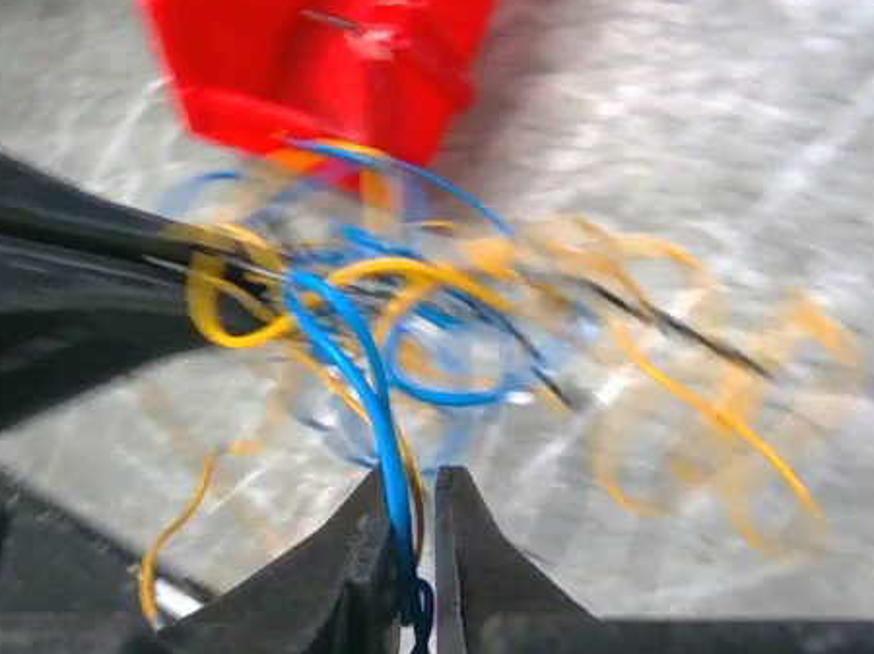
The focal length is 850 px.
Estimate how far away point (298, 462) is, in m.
0.377
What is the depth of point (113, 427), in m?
0.423
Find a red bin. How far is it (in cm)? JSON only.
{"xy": [313, 8], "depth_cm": 40.1}
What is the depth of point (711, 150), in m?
0.320
